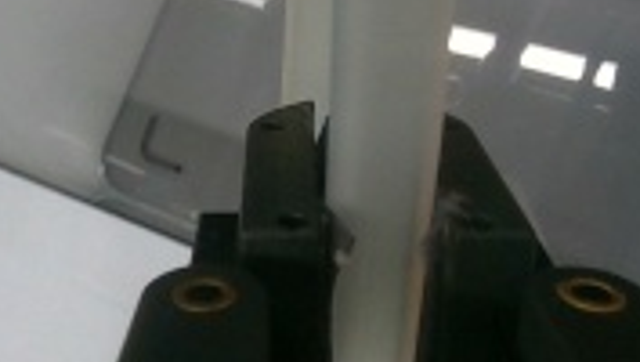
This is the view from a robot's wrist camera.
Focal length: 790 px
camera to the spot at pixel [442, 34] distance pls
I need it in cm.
7.2

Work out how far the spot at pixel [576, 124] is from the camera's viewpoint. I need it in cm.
28.4

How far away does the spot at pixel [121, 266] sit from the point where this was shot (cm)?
32.3

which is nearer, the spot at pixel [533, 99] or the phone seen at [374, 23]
phone seen at [374, 23]

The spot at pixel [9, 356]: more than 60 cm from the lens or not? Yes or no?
No

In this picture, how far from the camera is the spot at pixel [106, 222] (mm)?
330

